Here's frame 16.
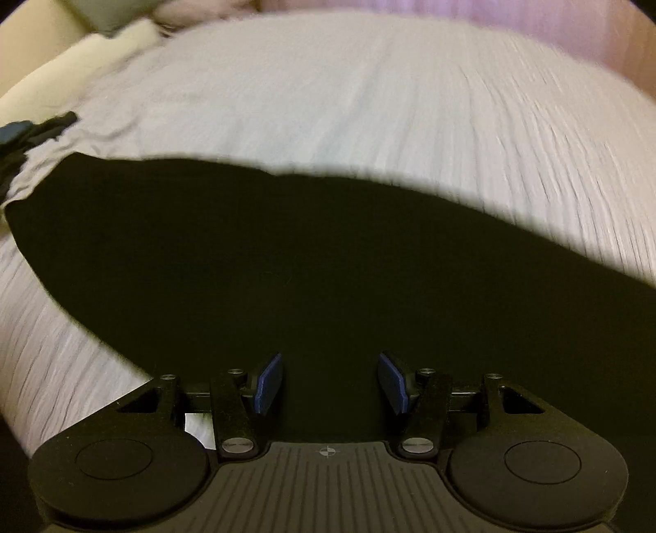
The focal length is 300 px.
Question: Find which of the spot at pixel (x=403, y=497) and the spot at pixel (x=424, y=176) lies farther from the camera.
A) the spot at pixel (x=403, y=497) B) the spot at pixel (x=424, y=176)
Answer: B

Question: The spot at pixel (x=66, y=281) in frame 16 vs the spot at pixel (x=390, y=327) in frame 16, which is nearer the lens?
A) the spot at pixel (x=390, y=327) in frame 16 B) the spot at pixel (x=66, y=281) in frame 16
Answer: A

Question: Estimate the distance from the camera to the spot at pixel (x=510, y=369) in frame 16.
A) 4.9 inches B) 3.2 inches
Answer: A

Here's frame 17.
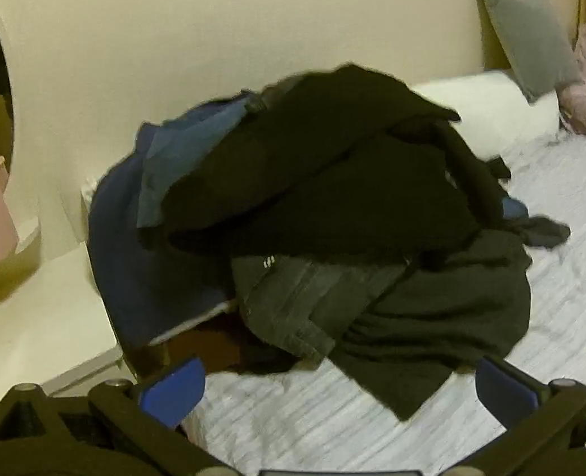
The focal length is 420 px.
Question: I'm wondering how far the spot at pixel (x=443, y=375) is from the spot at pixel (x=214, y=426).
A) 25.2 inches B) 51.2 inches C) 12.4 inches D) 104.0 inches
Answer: C

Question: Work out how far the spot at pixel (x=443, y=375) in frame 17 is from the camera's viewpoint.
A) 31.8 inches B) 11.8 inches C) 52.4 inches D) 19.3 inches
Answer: D

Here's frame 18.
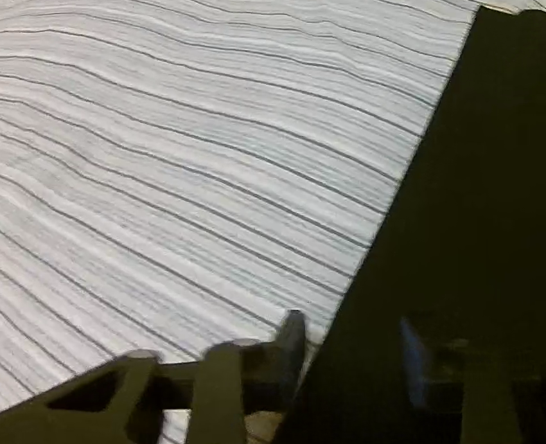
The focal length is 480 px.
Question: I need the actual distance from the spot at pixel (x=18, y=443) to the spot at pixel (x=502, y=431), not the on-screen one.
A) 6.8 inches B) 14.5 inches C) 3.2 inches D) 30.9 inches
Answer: C

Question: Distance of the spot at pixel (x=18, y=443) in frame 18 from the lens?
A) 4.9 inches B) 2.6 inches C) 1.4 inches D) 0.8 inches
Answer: B

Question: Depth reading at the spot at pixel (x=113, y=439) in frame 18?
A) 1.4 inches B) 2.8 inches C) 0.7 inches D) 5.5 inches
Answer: B

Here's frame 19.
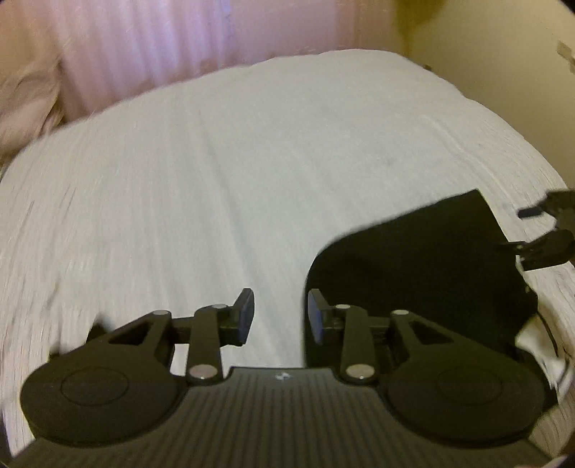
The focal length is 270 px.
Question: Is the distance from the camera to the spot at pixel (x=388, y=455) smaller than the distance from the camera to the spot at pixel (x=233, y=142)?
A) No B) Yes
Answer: B

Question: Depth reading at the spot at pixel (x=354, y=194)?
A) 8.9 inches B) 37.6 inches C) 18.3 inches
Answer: C

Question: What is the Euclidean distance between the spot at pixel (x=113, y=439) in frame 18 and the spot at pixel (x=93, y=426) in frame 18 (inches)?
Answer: 0.2 inches

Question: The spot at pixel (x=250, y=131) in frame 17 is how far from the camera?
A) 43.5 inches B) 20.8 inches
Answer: B

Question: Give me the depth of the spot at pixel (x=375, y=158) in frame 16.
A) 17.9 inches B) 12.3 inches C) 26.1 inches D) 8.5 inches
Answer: D

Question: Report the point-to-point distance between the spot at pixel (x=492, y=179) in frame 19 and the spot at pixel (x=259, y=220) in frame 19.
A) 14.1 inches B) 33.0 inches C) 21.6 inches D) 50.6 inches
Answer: C

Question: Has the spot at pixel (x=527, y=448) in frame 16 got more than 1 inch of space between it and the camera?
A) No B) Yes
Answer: B

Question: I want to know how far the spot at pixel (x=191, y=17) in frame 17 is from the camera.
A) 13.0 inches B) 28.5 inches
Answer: B

